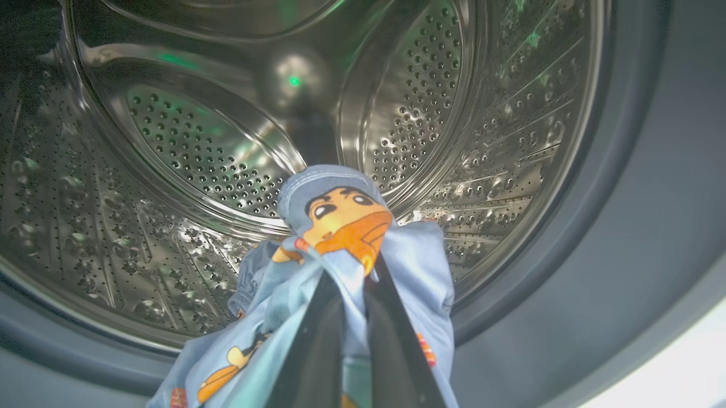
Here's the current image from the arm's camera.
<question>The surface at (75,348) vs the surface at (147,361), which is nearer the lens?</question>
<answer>The surface at (75,348) sits closer.</answer>
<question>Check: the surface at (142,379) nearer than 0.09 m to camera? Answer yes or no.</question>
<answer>No.</answer>
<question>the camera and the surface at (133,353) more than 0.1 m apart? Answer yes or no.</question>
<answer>Yes.</answer>
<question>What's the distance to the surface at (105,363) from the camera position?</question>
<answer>I'd estimate 0.146 m.</answer>
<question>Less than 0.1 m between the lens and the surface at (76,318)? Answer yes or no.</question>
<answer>No.</answer>
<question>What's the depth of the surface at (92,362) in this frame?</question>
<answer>Approximately 0.141 m.</answer>
